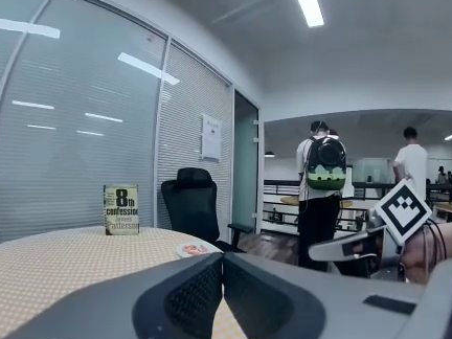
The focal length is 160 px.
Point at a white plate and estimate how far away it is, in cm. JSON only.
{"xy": [206, 249], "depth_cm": 60.7}
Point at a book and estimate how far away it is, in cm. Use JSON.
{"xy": [120, 199], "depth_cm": 70.1}
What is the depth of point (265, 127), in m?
3.129
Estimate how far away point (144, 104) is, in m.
1.113
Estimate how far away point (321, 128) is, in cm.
122.4
